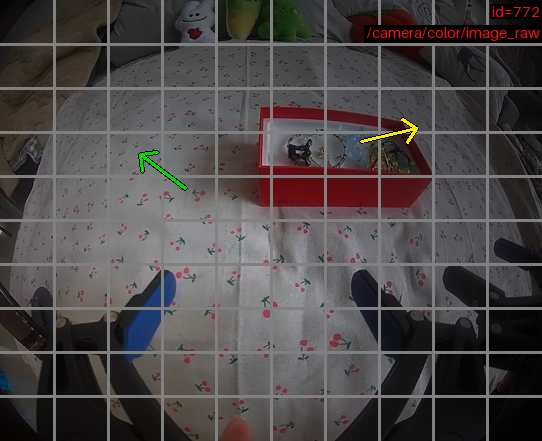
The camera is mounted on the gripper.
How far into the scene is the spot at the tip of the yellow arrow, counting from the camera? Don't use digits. twenty-seven centimetres
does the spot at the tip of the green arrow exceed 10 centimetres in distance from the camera yes
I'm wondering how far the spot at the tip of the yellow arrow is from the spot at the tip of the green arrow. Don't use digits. forty-five centimetres
